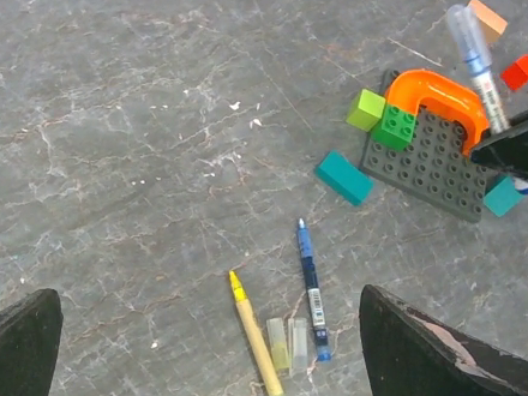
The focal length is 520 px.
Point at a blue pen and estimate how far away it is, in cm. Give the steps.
Location: (301, 231)
Edges: (301, 218), (324, 360)
Size in the image = sqrt((324 - 301)**2 + (360 - 218)**2) = 144 px
True size ~ 11.8 cm
Distance = focal length * true size / size in the image = 520 * 11.8 / 144 = 42.6 cm
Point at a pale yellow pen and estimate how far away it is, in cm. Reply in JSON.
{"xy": [255, 336], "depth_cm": 39.2}
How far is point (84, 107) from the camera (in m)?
0.435
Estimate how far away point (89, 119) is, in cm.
43.1
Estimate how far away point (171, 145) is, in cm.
44.2
